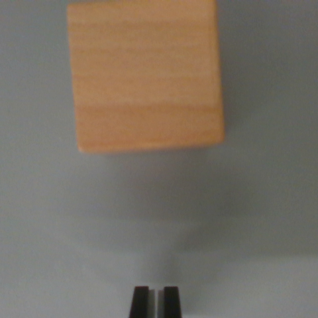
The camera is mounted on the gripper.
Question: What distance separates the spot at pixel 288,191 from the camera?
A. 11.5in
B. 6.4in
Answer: B

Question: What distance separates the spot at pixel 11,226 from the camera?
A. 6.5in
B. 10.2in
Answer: A

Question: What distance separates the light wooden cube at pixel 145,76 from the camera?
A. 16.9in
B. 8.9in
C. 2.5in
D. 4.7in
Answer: D

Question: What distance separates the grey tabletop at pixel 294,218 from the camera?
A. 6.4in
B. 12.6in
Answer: A

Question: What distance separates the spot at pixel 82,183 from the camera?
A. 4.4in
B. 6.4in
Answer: B

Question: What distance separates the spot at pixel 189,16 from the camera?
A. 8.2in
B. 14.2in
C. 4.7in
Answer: C

